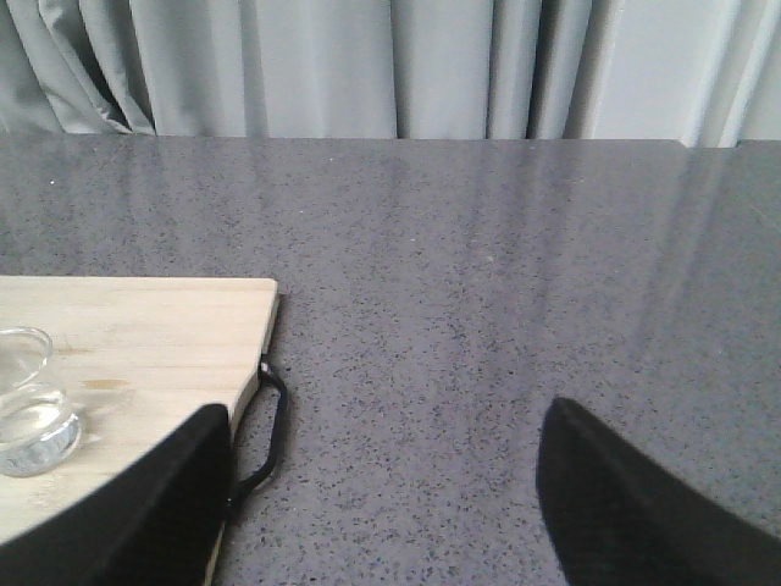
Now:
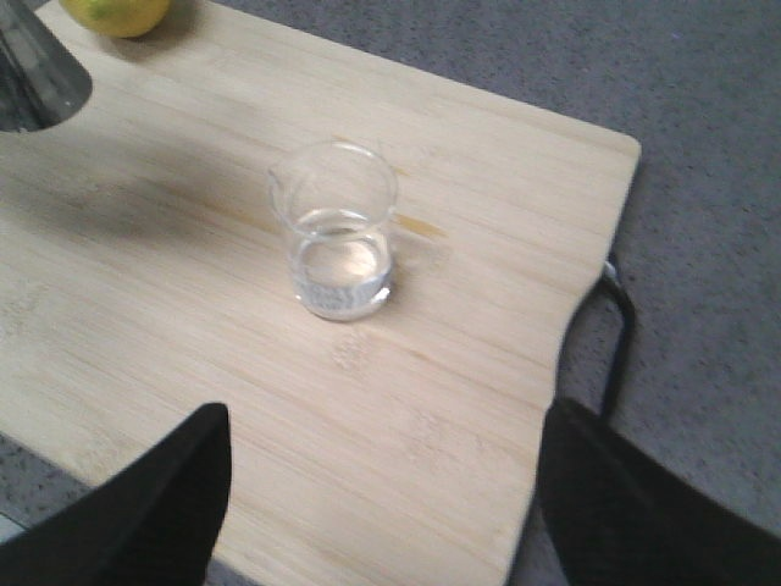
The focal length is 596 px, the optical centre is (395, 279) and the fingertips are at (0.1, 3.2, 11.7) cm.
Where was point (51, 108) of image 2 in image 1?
out of view
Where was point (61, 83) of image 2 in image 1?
out of view
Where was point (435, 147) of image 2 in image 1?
[114, 325]
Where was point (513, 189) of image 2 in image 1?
[182, 335]
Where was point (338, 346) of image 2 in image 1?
[37, 492]
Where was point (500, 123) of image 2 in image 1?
[168, 295]
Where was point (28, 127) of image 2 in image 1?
out of view
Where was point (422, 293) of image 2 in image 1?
[112, 429]
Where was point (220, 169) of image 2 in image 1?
out of view
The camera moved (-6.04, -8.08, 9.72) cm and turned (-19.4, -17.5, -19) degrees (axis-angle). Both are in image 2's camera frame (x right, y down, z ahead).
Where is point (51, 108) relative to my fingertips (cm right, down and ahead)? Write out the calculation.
Same point in image 1: out of view, so can't triangulate
Estimated depth ≈ 22.4 cm
Right of the camera = (x − centre x) × depth ÷ focal length = (51 − 395) × 22.4 ÷ 596 = -12.9 cm
Down from the camera = (y − centre y) × depth ÷ focal length = (108 − 279) × 22.4 ÷ 596 = -6.4 cm
Offset = (right, down, depth) − fingertips = (-12.9, -6.4, 22.4) − (0.1, 3.2, 11.7) = (-13.0, -9.6, 10.7) cm
Is that point where the fingertips would close? no
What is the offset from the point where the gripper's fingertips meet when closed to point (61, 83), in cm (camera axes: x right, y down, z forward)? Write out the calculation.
Same point in image 1: out of view, so can't triangulate
Estimated depth ≈ 22.4 cm
Right of the camera ≈ -12.4 cm
Down from the camera ≈ -7.3 cm
Offset = (right, down, depth) − fingertips = (-12.4, -7.3, 22.4) − (0.1, 3.2, 11.7) = (-12.5, -10.5, 10.7) cm
Is that point where the fingertips would close? no
